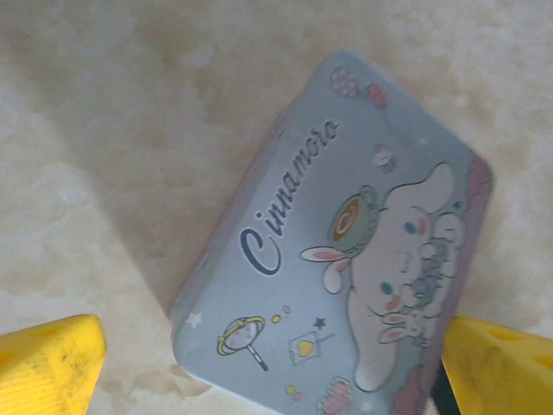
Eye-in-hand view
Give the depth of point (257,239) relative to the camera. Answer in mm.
143 millimetres
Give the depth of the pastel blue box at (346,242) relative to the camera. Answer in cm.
15.7 centimetres
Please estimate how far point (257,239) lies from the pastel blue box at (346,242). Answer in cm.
4.2 centimetres
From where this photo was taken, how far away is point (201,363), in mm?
132 millimetres
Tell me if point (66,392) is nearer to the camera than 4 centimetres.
No
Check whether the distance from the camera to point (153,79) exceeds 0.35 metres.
No
